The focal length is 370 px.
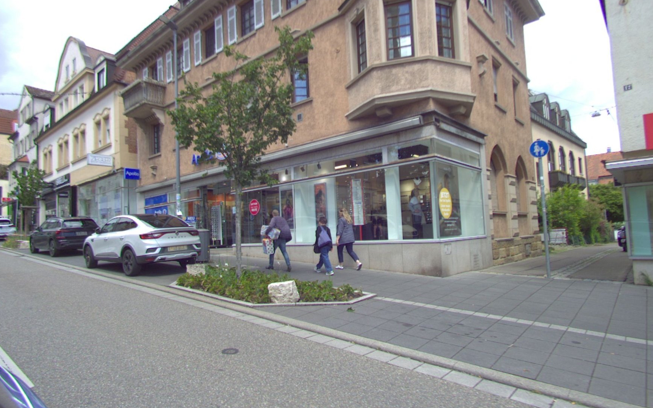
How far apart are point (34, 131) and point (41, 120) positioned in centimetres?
140

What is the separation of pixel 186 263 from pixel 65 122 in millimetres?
23404

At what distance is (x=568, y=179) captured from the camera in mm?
29185

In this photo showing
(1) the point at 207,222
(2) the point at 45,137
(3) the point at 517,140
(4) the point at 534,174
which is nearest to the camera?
(3) the point at 517,140

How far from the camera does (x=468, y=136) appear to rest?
34.5 feet

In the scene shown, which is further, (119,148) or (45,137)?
(45,137)

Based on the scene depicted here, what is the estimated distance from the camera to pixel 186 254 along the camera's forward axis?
383 inches

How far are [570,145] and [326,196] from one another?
3082 cm

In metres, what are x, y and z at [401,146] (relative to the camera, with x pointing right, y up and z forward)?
(2.02, 1.51, 10.12)

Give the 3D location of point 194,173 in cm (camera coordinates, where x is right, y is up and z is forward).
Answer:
(-554, 123, 1557)

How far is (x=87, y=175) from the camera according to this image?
24.3m

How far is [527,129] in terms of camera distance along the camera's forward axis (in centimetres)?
1625

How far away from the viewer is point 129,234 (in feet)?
31.1

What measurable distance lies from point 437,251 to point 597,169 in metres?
68.4

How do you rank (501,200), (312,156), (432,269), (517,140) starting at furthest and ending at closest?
1. (517,140)
2. (501,200)
3. (312,156)
4. (432,269)

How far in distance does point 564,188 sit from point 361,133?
21.6 meters

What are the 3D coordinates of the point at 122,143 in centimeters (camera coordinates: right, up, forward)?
(-1170, 338, 2122)

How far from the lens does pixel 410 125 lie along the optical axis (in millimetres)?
9206

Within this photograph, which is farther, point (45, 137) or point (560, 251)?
point (45, 137)

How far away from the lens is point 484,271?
10.2 metres

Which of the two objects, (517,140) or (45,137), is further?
(45,137)

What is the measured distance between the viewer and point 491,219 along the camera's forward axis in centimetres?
1175

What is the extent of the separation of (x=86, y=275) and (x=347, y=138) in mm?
8033
